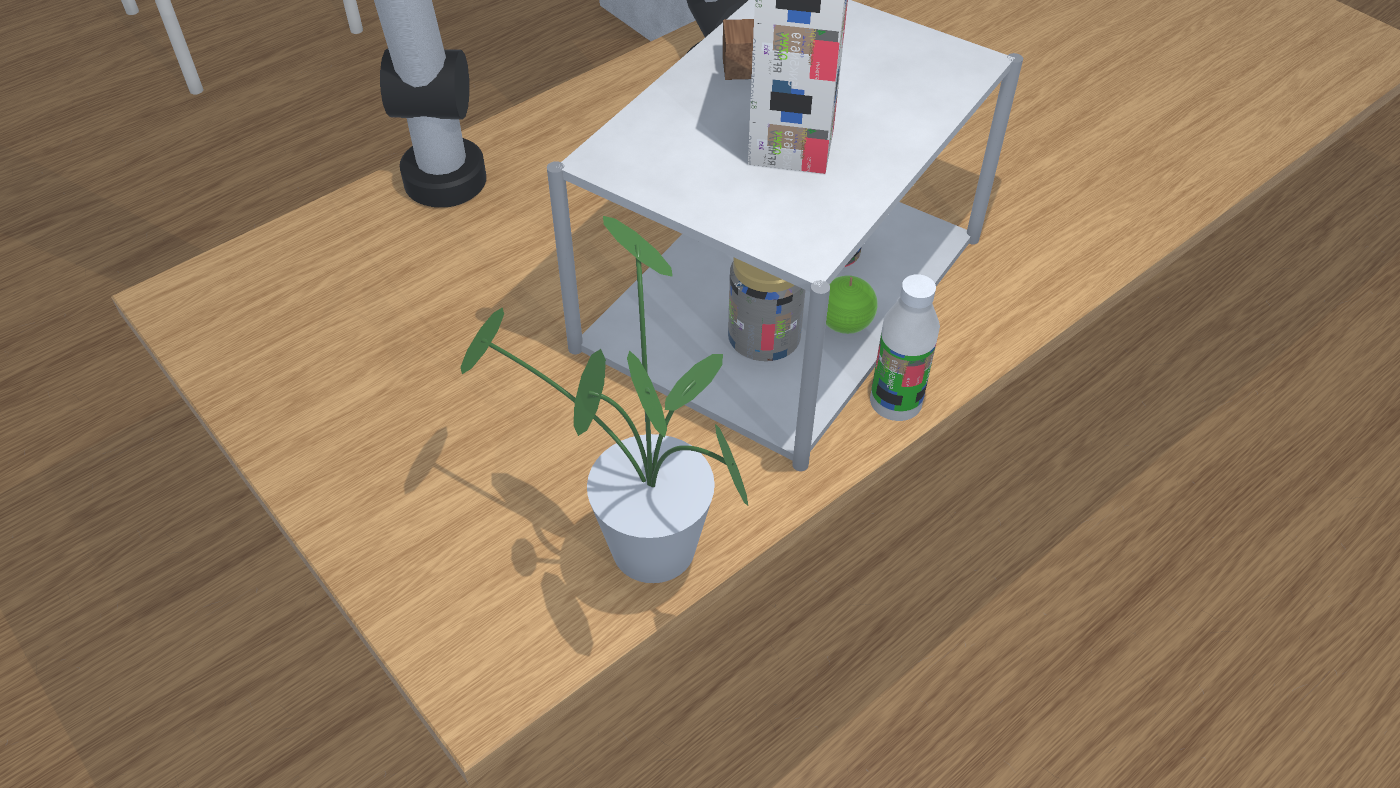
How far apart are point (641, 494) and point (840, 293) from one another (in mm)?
331

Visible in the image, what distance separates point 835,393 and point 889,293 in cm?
15.5

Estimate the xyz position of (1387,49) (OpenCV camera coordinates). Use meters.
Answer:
(0.910, -0.456, 1.591)

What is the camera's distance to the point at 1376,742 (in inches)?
64.80

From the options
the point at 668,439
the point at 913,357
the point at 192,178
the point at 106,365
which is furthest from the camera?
the point at 192,178

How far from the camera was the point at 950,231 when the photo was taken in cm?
134.2

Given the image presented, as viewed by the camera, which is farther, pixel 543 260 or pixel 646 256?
pixel 543 260

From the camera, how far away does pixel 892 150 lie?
3.529 ft

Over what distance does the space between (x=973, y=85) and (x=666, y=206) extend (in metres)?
0.336

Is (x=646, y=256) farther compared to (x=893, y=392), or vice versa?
(x=893, y=392)

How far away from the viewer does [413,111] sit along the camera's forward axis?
1291 mm

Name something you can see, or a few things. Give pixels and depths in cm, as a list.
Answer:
- block [738,48]: 111.7 cm
- bottle [906,351]: 110.4 cm

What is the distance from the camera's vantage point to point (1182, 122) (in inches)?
58.60

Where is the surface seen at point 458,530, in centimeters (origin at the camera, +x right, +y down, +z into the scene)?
(-22.0, 12.4, 109.6)

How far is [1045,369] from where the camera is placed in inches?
82.01

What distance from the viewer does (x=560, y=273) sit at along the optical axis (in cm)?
115.1

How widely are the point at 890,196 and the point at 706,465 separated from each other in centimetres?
28.0

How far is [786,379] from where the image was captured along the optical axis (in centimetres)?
120.1
